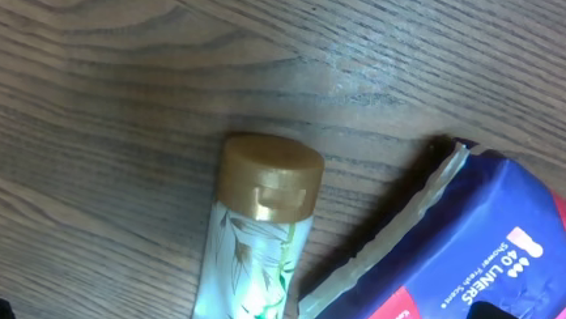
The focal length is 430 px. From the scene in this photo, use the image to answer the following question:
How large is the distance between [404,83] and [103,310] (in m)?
0.214

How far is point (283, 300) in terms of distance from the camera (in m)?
0.203

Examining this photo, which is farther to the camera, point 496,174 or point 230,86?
point 230,86

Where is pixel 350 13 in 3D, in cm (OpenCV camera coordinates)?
(3.2, -7.1, 21.4)

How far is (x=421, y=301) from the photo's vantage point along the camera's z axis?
0.189m

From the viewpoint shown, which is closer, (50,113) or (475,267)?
(475,267)

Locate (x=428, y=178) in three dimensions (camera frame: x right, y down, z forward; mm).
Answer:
(77, 10, 237)

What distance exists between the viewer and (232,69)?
216mm

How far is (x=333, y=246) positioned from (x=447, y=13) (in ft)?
0.433

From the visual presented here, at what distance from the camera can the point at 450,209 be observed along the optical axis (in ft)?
0.628

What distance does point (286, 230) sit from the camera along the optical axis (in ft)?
0.612

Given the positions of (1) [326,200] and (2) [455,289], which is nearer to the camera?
(2) [455,289]

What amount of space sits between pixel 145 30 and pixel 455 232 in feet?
0.560

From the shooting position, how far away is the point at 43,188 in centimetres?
22.2

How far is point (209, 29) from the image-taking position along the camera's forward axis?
0.690 feet

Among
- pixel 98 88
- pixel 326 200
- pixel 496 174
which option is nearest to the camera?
pixel 496 174

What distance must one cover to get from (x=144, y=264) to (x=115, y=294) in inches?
1.09

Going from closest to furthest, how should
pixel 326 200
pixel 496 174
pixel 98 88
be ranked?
1. pixel 496 174
2. pixel 98 88
3. pixel 326 200

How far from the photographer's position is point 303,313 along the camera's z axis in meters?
0.219

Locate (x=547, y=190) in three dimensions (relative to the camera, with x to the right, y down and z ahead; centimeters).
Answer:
(11.2, 1.3, 19.4)

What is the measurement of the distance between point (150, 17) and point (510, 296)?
0.208 m

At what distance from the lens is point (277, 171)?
178mm

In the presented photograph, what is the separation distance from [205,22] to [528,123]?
173 millimetres
